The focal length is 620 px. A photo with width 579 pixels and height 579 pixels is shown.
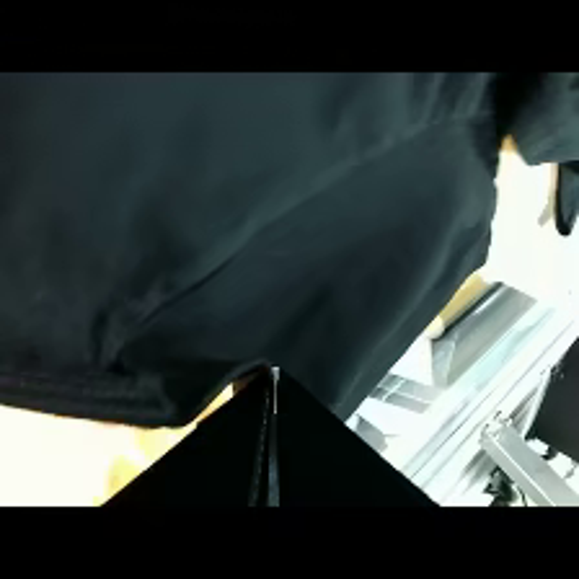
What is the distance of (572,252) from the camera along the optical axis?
561mm

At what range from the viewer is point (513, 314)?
510 mm

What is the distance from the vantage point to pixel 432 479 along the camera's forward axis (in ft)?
1.722

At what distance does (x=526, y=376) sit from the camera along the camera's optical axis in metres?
0.582

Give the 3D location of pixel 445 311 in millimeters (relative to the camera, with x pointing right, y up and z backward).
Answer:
(123, -9, -433)

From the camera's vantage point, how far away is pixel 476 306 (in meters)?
0.472

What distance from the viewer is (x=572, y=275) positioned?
585mm

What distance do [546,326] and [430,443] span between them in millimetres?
197

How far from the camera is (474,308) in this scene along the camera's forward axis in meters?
0.470

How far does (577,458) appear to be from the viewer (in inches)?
25.18

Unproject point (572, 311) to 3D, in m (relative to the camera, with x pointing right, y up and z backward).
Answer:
(0.315, -0.013, -0.646)

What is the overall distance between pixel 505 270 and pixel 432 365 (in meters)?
0.099

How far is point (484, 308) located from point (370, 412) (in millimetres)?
137

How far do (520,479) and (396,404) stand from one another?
15.2 cm

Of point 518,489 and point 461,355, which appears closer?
point 461,355

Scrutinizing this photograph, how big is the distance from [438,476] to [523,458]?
71 millimetres

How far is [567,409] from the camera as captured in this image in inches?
24.82

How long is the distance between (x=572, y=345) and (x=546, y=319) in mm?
60

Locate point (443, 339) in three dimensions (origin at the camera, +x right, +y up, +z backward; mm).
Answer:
(127, -30, -454)
